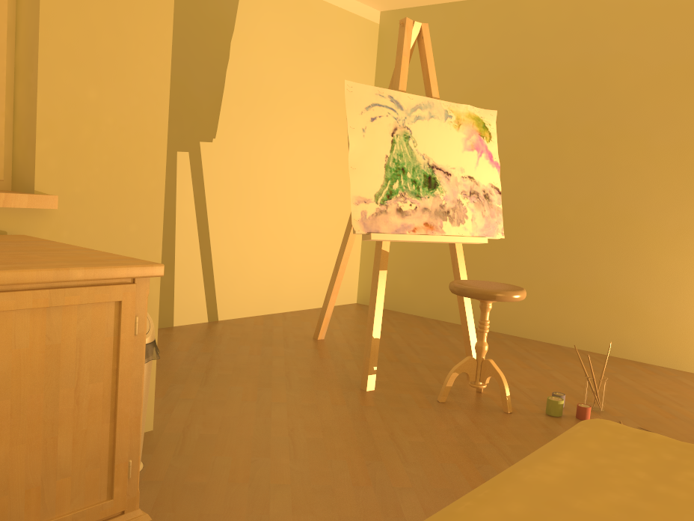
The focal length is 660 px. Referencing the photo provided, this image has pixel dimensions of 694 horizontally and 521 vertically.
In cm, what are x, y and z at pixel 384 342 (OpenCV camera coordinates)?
(23, 52, 419)

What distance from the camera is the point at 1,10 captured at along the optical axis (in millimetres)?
1971

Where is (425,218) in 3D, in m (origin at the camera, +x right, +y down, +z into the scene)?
(0.39, -0.21, 3.32)

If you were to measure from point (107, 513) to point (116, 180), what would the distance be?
110 cm

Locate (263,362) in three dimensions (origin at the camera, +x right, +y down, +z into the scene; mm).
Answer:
(-438, 536, 3483)

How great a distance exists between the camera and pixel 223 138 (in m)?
4.30

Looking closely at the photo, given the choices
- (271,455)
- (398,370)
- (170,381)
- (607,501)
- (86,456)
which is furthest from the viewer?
(398,370)

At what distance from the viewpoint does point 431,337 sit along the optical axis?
4442 mm

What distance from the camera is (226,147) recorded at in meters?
4.33

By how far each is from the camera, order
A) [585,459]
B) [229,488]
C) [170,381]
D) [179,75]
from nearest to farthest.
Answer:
[585,459]
[229,488]
[170,381]
[179,75]

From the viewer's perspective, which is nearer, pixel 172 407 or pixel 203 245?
pixel 172 407

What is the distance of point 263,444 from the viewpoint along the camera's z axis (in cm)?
238

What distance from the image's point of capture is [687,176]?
13.2ft

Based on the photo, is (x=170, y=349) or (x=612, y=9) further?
(x=612, y=9)

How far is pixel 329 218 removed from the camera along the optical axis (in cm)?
522

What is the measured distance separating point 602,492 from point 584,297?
345cm

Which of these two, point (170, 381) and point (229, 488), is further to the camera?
point (170, 381)

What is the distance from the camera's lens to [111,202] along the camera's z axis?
2.19m

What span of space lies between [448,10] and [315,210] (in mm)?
1803

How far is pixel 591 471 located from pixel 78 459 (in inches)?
42.0

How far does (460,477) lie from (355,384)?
1.06m

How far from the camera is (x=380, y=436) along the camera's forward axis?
2.54 meters

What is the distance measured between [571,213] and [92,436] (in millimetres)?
3711
